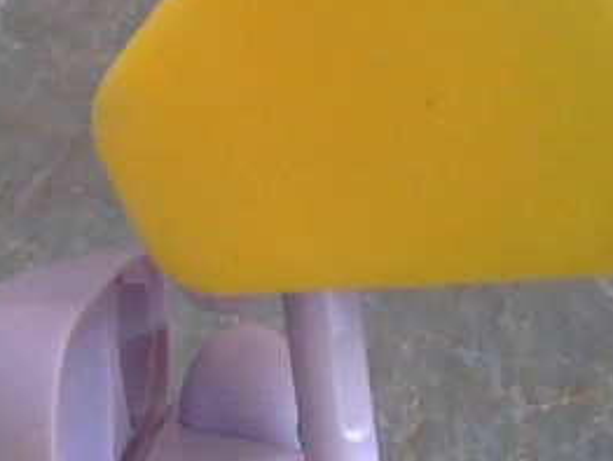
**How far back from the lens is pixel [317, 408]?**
It's 74 mm away.

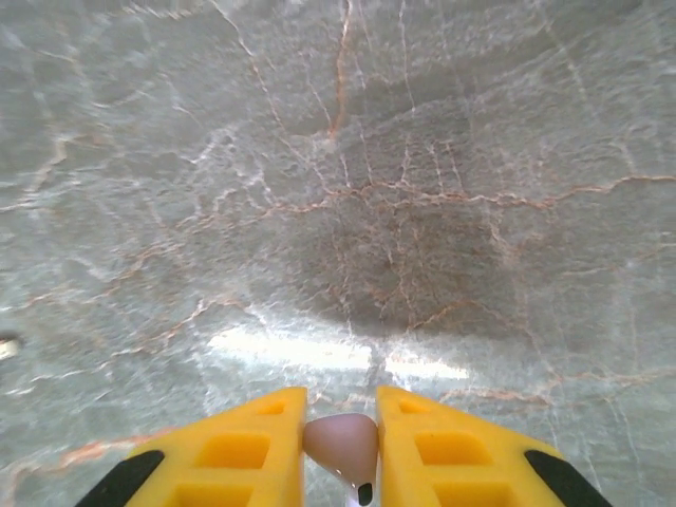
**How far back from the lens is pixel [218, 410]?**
It's 130 mm away.

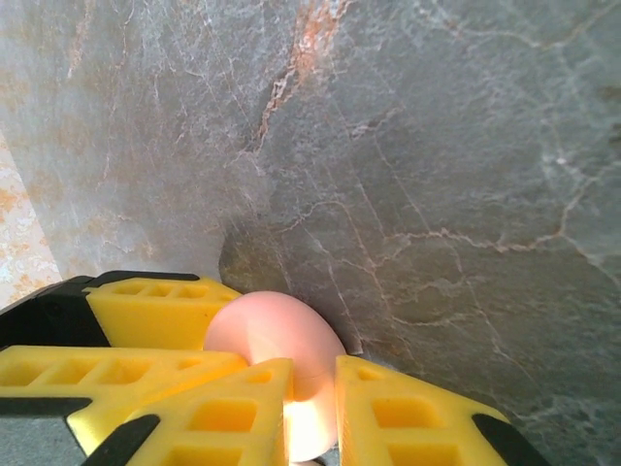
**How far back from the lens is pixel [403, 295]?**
It's 84 mm away.

